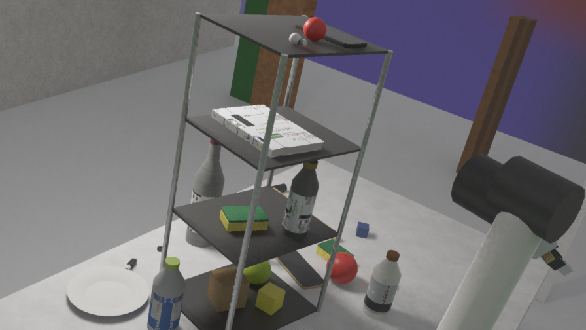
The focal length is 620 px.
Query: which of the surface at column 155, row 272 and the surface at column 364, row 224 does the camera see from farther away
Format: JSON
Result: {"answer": "surface at column 364, row 224"}
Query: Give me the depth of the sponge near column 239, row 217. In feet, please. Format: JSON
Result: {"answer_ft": 4.2}
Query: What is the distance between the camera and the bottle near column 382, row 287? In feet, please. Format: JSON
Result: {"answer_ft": 4.7}
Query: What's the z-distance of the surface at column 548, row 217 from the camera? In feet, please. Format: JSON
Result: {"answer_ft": 3.0}
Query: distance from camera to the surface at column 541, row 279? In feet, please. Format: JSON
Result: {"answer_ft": 6.0}
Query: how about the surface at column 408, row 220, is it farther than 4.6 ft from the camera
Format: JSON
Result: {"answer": true}
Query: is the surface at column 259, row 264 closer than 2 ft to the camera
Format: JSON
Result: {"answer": false}
